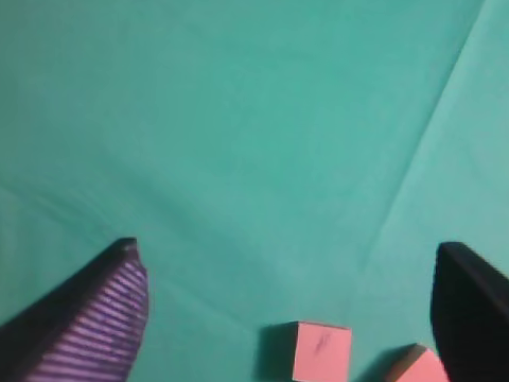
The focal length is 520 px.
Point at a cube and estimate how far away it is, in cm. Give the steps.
Pixel: (323, 346)
Endpoints: (295, 351), (349, 357)
Size in the image = sqrt((349 - 295)^2 + (357 - 351)^2) = 54 px
Physical size: about 3.2 cm
Depth = focal length * physical size / size in the image = 520 * 3.2 / 54 = 30.8 cm
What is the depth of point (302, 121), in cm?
38.3
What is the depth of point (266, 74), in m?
0.392
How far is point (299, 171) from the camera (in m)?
0.369
